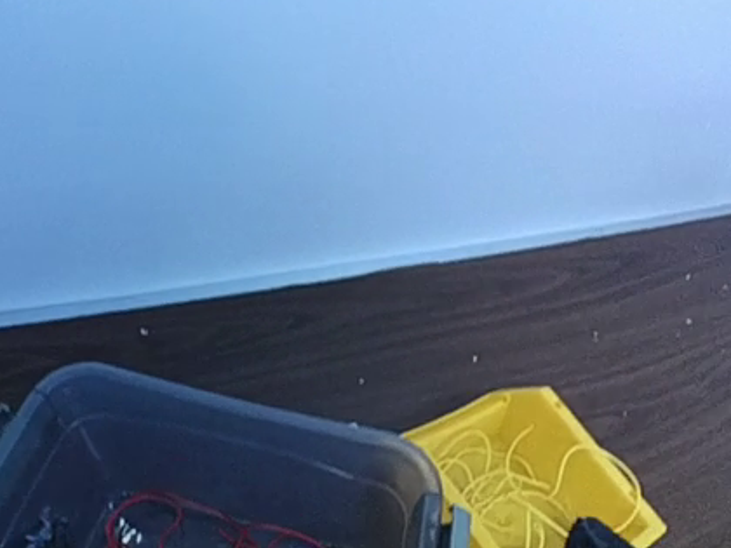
Give me the depth of the point at (644,362). (Unit: centimetres) Tell me briefly. -> The point at (644,362) lies at roughly 55.5cm from the camera.
Depth reading at the point at (295,213) in centimetres? Answer in a sentence. -> In camera coordinates, the point at (295,213) has a depth of 57.2cm.
Depth-wise, the point at (608,82) or the point at (491,435): which comes first? Answer in a sentence. -> Between the point at (608,82) and the point at (491,435), the one more in the foreground is the point at (491,435).
How far away does the point at (91,456) sit from the point where this was shot in centimetres? Answer in a sentence. -> The picture puts the point at (91,456) at a depth of 35.0cm.
How far off is the point at (53,209) from whoever took this picture in centimetres? Tell me briefly. -> The point at (53,209) is at a depth of 47.5cm.
